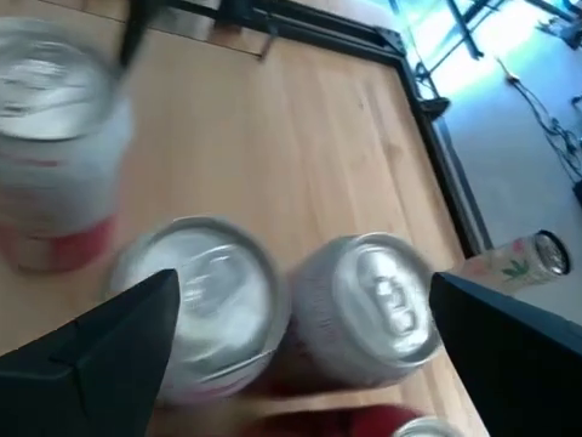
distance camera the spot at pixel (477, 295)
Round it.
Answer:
Approximately 9 cm
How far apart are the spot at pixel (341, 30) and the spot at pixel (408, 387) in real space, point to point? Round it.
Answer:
Approximately 60 cm
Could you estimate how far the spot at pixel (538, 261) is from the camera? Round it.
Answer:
Approximately 42 cm
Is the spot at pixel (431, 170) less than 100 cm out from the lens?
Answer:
Yes
